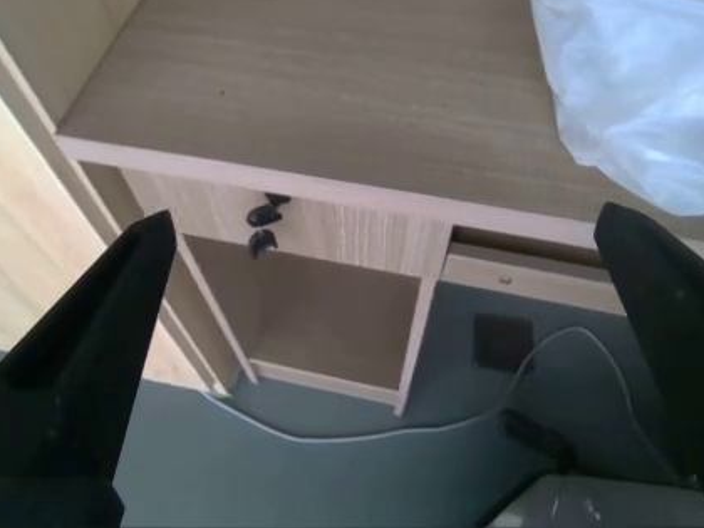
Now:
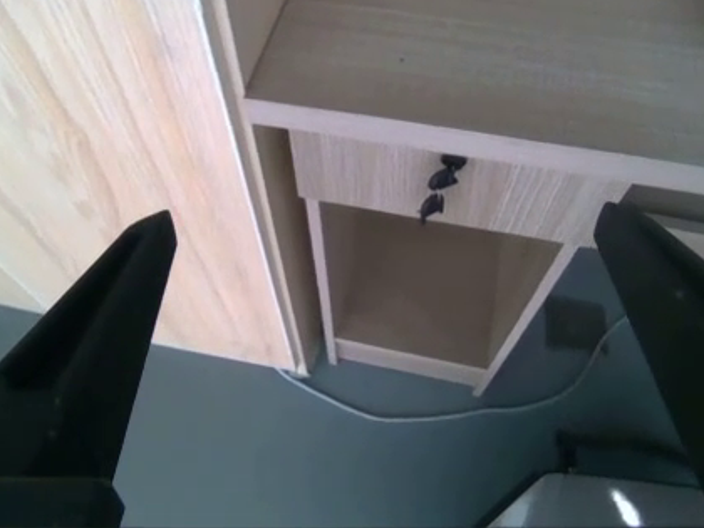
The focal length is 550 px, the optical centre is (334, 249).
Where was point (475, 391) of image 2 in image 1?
[395, 411]
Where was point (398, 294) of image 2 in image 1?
[315, 313]
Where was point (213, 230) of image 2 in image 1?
[75, 259]
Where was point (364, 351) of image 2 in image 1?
[282, 371]
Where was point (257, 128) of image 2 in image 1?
[84, 164]
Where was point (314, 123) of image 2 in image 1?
[132, 160]
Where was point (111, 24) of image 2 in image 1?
out of view
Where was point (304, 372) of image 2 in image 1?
[223, 392]
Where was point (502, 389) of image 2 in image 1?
[423, 409]
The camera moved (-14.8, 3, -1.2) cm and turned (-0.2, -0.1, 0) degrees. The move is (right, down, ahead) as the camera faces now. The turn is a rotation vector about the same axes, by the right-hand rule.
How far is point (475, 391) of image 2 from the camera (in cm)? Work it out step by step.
Match in image 1: (395, 411)
Lens distortion: small
With the camera's turn undone = (395, 411) rotated by (0.2, 0.1, 0) degrees = (396, 409)
Disparity in x = 396 - 475 = -79 px
Pixels from centre = 396 - 334 = 62 px
Depth = (focal length * move right - pixels from centre * move ahead) / disparity = (550 * (-14.8) - 62 * (-1.2)) / (-79) = (-8140 - (-74.4)) / (-79) = -8065.6 / (-79) = 102.1 cm
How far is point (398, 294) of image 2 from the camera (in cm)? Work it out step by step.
Match in image 1: (315, 313)
Lens distortion: small
With the camera's turn undone = (315, 313) rotated by (0.2, 0.1, 0) degrees = (316, 311)
Disparity in x = 316 - 398 = -82 px
Pixels from centre = 316 - 334 = -18 px
Depth = (focal length * move right - pixels from centre * move ahead) / disparity = (550 * (-14.8) - (-18) * (-1.2)) / (-82) = (-8140 - 21.6) / (-82) = -8161.6 / (-82) = 99.5 cm
